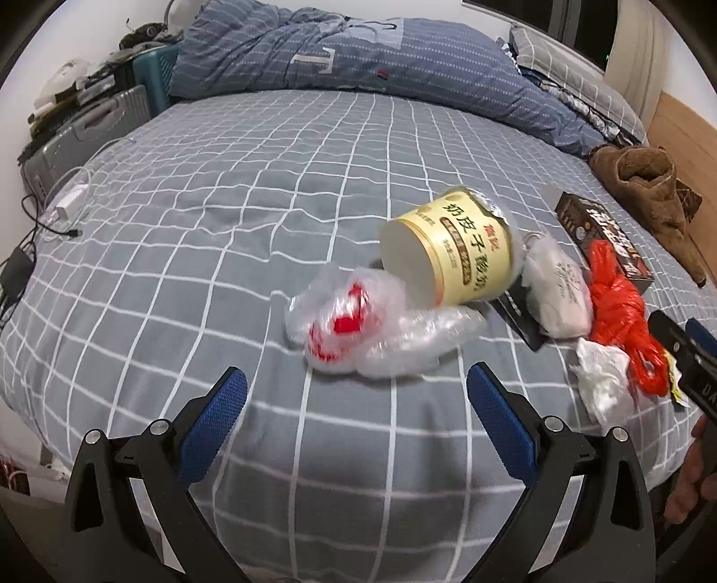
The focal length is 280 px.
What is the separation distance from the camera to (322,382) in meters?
0.147

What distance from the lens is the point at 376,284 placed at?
0.129 m

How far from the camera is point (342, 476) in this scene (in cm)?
11.8

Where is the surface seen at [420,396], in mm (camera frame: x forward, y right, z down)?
(151, 38, 59)

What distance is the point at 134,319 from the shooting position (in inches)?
6.18

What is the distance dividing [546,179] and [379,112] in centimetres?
38.7

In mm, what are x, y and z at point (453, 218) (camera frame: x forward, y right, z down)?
(150, 57, -45)

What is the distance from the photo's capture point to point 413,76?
1.871ft

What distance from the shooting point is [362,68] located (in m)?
0.572

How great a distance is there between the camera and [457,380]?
6.37 inches

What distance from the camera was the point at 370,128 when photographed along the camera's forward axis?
1.424ft

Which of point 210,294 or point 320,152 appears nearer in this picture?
point 210,294

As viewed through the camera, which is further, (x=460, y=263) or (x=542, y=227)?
(x=542, y=227)

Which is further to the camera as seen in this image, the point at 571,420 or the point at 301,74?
the point at 301,74

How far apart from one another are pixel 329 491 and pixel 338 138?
17.26 inches

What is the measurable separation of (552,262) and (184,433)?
0.790 feet

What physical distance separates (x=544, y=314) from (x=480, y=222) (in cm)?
9.4

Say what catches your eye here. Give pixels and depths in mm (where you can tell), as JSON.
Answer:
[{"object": "yellow paper cup", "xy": [453, 245], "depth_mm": 146}, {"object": "white pouch", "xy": [558, 287], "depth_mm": 166}, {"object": "grey checked bed", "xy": [224, 278], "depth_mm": 187}, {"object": "grey suitcase", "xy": [85, 130]}, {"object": "red plastic bag", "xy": [621, 310]}]
